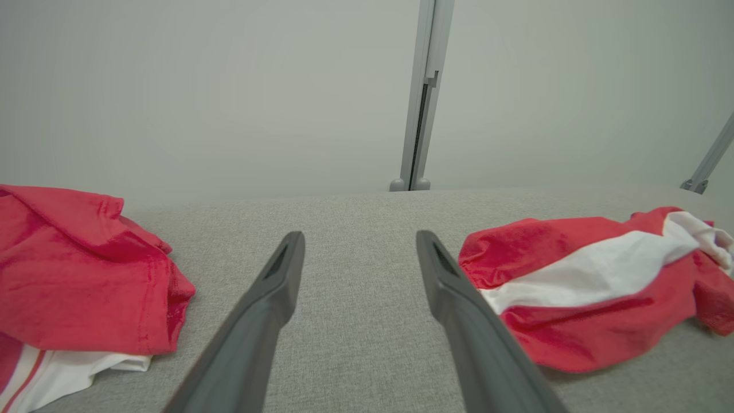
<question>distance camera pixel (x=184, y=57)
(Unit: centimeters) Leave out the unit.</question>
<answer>54.3</answer>
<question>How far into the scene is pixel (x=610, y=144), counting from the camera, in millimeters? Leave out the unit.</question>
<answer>809</answer>
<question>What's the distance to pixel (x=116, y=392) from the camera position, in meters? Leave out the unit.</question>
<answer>0.169</answer>
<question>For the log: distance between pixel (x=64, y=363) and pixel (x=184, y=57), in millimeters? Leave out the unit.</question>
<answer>582</answer>
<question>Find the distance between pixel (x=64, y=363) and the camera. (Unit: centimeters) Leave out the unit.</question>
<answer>17.3</answer>
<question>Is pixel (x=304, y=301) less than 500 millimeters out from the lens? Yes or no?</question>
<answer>yes</answer>
